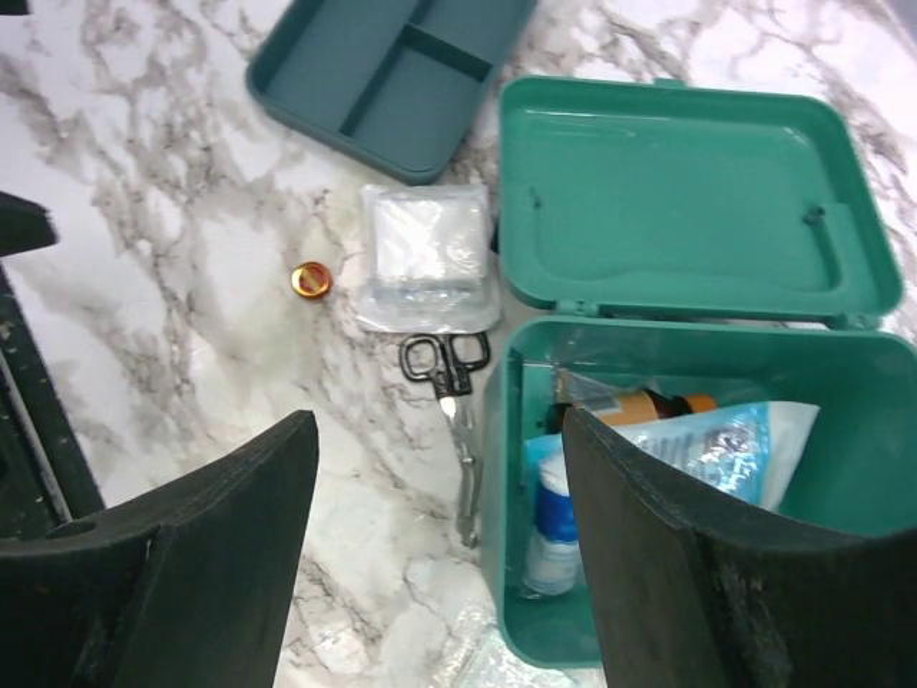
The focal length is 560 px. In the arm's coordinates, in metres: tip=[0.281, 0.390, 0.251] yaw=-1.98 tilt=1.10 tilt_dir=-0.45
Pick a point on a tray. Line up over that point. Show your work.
Tray: pixel (383, 79)
Spot straight below the gripper: (425, 454)
Offset right in the image ~ -0.034 m
Offset up in the image ~ 0.279 m
Image right, in the arm's axes = (cos(yaw), sin(yaw)) = (cos(-1.98), sin(-1.98)) = (-0.398, -0.917)
Image up, in the arm's axes = (-sin(yaw), cos(yaw)) = (0.917, -0.398)
Move = offset right * image right + offset up * image up = -0.034 * (-0.398, -0.917) + 0.279 * (0.917, -0.398) = (0.269, -0.080) m
Target = tip + move = (0.281, 0.390) + (0.269, -0.080) = (0.550, 0.310) m
Distance to move = sqrt(0.269**2 + (-0.080)**2) = 0.281 m
Lined up before moving (within 0.02 m)? 0.281 >= 0.02, so no
